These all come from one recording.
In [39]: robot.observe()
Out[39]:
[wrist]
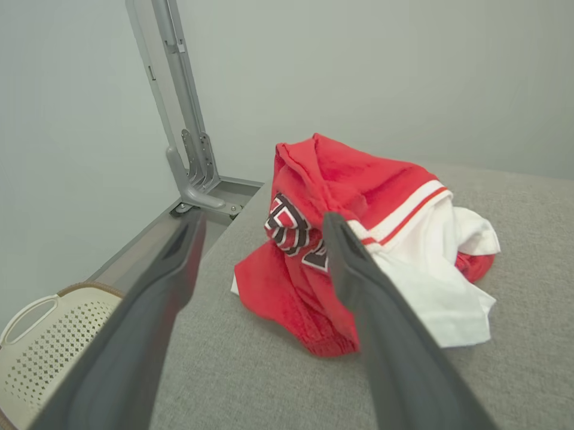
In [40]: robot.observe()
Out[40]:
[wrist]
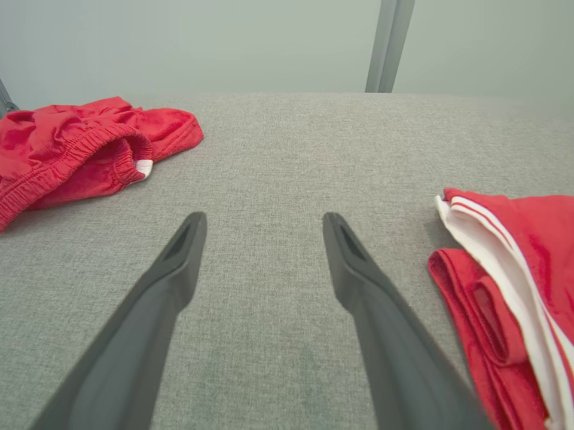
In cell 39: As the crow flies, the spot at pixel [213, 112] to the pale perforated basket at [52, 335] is 58.8 cm.
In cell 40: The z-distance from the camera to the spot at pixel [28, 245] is 18.1 cm.
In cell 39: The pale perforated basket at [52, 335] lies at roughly 47.2 cm from the camera.
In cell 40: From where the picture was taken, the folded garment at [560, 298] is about 15.2 cm away.
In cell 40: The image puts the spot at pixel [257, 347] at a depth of 15.0 cm.
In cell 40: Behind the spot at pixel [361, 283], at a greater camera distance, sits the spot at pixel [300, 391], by 5.6 cm.
